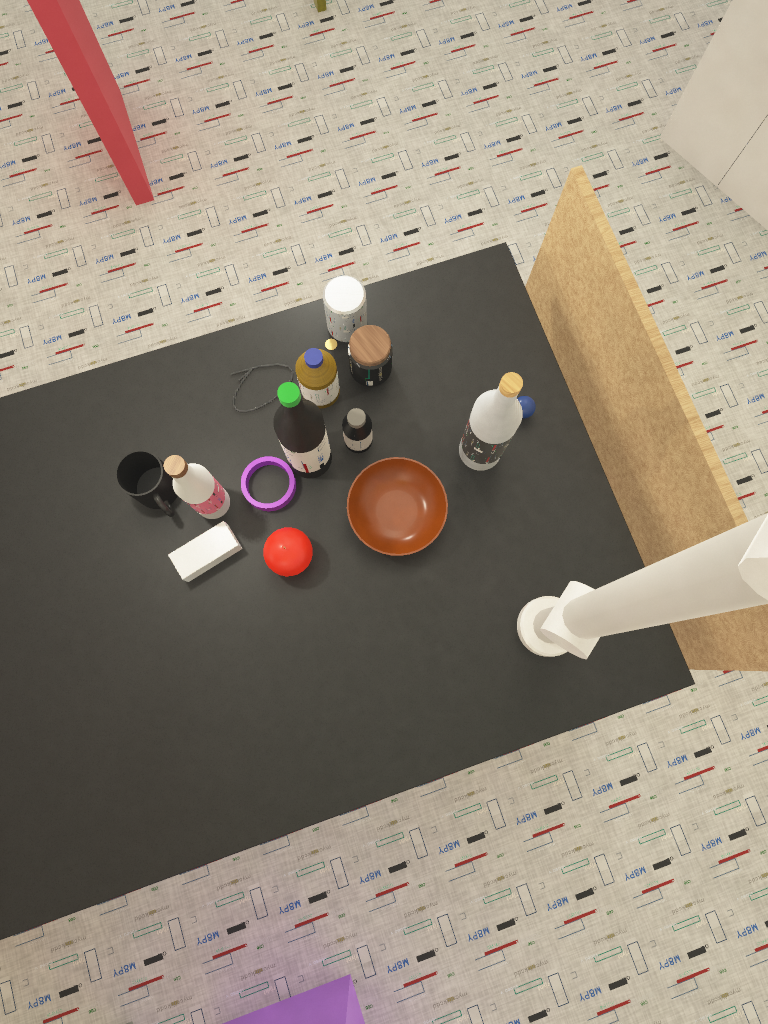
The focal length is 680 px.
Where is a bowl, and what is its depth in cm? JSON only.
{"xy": [397, 506], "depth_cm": 119.0}
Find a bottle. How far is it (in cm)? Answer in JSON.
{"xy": [302, 433], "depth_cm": 100.3}
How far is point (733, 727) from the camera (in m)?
1.959
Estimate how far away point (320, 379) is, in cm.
112.9
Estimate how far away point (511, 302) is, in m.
1.281
